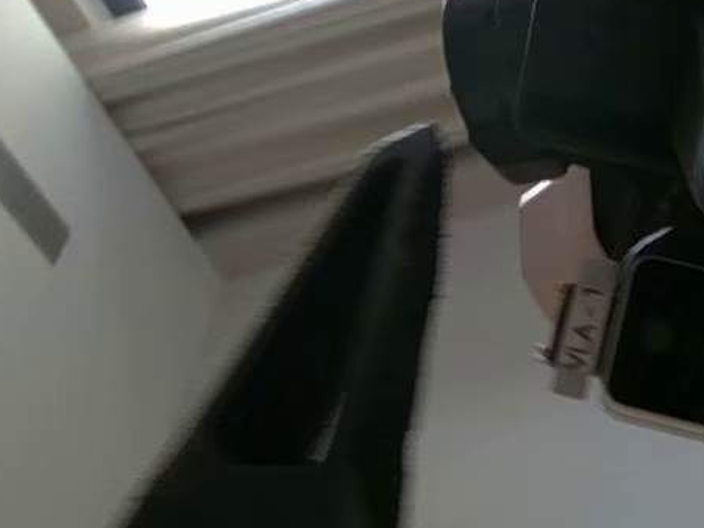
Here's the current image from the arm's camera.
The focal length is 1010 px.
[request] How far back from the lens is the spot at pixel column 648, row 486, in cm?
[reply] About 237.2 centimeters
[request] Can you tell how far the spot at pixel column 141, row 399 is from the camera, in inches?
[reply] About 128.1 inches
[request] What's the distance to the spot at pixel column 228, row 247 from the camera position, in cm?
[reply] About 372.8 centimeters
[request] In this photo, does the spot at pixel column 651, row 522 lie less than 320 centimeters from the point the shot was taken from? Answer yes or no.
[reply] Yes
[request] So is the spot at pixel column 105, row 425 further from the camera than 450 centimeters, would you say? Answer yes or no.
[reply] No
